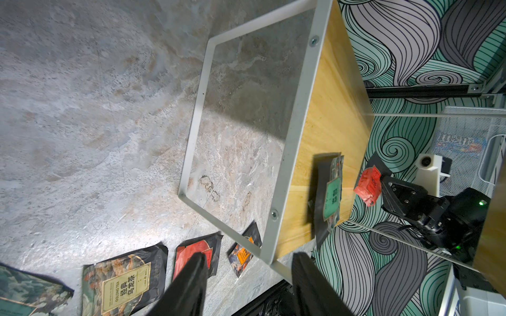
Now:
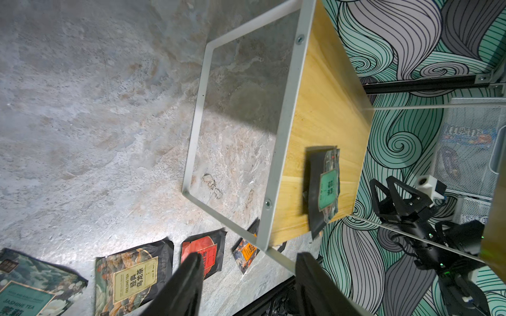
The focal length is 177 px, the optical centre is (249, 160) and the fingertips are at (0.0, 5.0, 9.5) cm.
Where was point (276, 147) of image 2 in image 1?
[285, 155]
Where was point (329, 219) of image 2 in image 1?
[331, 227]
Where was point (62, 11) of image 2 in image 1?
out of view
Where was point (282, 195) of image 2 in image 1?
[289, 205]
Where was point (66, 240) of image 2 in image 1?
[50, 248]
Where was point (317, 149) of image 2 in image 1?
[323, 157]
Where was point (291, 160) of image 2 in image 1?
[300, 168]
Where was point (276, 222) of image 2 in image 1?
[281, 234]
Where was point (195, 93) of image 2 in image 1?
[195, 91]
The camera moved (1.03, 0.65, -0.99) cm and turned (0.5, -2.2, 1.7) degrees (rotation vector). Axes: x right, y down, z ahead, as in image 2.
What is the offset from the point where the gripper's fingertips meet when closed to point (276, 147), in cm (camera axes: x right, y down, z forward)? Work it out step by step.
In image 1: (285, 155)
Lens distortion: small
With the camera's turn undone = (285, 155) rotated by (-0.5, 2.2, -1.7) degrees = (292, 155)
Parallax in x = 292 - 276 = 16 px
Pixels from centre = 292 - 249 = 43 px
Depth = (focal length * move right - pixels from centre * move ahead) / parallax = (177 * 1.03 - 43 * (-0.99)) / 16 = (182.31 - (-42.57)) / 16 = 224.88 / 16 = 14.1 cm
Right of the camera = (x - centre x) * depth / focal length = (276 - 249) * 14.1 / 177 = 2.2 cm
Down from the camera = (y - centre y) * depth / focal length = (147 - 160) * 14.1 / 177 = -1.0 cm
From the fingertips = (right, down, depth) - fingertips = (2.2, -1.0, 14.1) - (0.0, 5.0, 9.5) = (2.2, -6.0, 4.6) cm
Between the fingers? no
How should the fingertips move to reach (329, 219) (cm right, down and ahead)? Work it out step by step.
In image 1: (331, 227)
Lens distortion: small
With the camera's turn undone = (331, 227) rotated by (-0.5, 2.2, -1.7) degrees = (342, 227)
Parallax in x = 342 - 329 = 13 px
Pixels from centre = 342 - 249 = 93 px
Depth = (focal length * move right - pixels from centre * move ahead) / parallax = (177 * 1.03 - 93 * (-0.99)) / 13 = (182.31 - (-92.07)) / 13 = 274.38 / 13 = 21.1 cm
Right of the camera: about 9.5 cm
Down from the camera: about 6.5 cm
From the fingertips = (right, down, depth) - fingertips = (9.5, 6.5, 21.1) - (0.0, 5.0, 9.5) = (9.5, 1.5, 11.6) cm
Between the fingers? no
